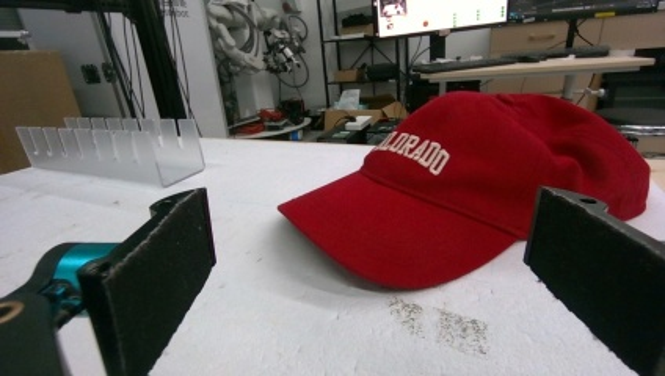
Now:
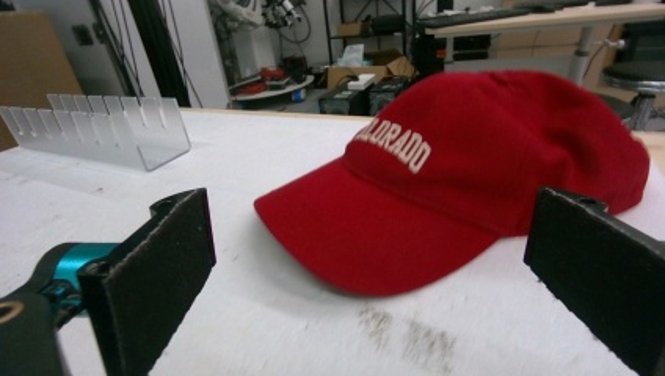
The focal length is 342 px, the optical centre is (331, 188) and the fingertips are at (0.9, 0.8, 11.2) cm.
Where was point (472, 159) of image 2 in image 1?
[488, 164]
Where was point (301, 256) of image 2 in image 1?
[331, 249]
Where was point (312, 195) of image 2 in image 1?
[337, 197]
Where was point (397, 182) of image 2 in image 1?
[418, 185]
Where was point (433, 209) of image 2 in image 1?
[453, 211]
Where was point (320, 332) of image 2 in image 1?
[353, 321]
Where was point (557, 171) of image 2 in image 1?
[568, 177]
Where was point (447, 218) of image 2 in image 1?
[467, 220]
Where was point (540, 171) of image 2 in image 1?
[552, 177]
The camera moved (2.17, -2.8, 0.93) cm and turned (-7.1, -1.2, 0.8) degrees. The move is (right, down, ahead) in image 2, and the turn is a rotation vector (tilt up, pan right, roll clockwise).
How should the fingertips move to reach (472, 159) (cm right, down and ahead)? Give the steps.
Same point in image 1: (488, 164)
Lens distortion: small
Without the rotation = (488, 164) rotated by (7.1, 1.2, -0.8) degrees = (499, 118)
Disparity in y = 118 − 159 = -41 px
Pixels from centre = 118 − 188 = -70 px
Depth = (focal length × move down − pixels from centre × move ahead) / disparity = (342 × (-2.8) − (-70) × 0.93) / (-41) = (-957.6 − (-65.1)) / (-41) = -892.5 / (-41) = 21.8 cm
Right of the camera = (x − centre x) × depth / focal length = (472 − 331) × 21.8 / 342 = 9.0 cm
Down from the camera = (y − centre y) × depth / focal length = (159 − 188) × 21.8 / 342 = -1.8 cm
From the fingertips = (right, down, depth) − fingertips = (9.0, -1.8, 21.8) − (0.9, 0.8, 11.2) = (8.1, -2.6, 10.6) cm
Would the fingertips close on that exact spot? no
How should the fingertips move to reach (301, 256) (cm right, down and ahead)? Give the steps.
Same point in image 1: (331, 249)
Lens distortion: small
Without the rotation = (331, 249) rotated by (7.1, 1.2, -0.8) degrees = (339, 206)
Disparity in y = 206 − 256 = -50 px
Pixels from centre = 206 − 188 = 18 px
Depth = (focal length × move down − pixels from centre × move ahead) / disparity = (342 × (-2.8) − 18 × 0.93) / (-50) = (-957.6 − 16.74) / (-50) = -974.34 / (-50) = 19.5 cm
Right of the camera = (x − centre x) × depth / focal length = (301 − 331) × 19.5 / 342 = -1.7 cm
Down from the camera = (y − centre y) × depth / focal length = (256 − 188) × 19.5 / 342 = 3.9 cm
From the fingertips = (right, down, depth) − fingertips = (-1.7, 3.9, 19.5) − (0.9, 0.8, 11.2) = (-2.6, 3.1, 8.3) cm
Would the fingertips close on that exact spot? no
